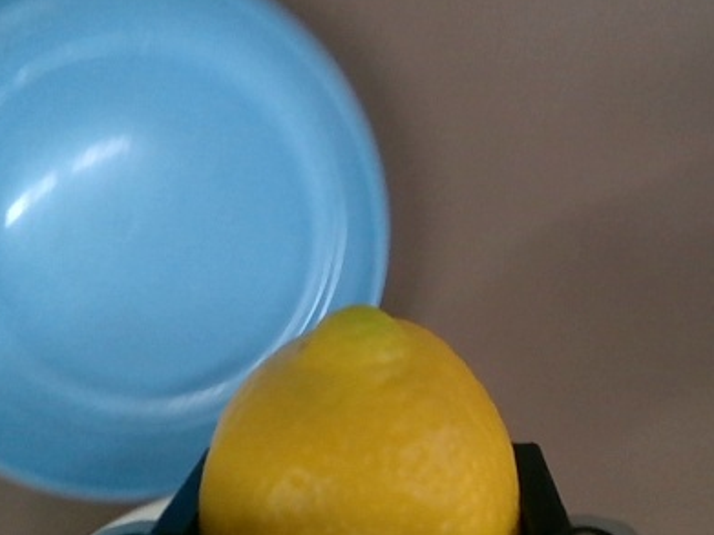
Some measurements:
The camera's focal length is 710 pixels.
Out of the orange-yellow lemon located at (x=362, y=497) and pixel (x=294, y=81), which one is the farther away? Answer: pixel (x=294, y=81)
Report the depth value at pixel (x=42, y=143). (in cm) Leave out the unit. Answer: 27.0
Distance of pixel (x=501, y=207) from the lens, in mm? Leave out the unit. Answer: 268
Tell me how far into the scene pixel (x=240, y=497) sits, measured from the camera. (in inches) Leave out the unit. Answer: 4.6
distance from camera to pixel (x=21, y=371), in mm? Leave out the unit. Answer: 284
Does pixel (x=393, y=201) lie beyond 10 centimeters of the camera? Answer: yes
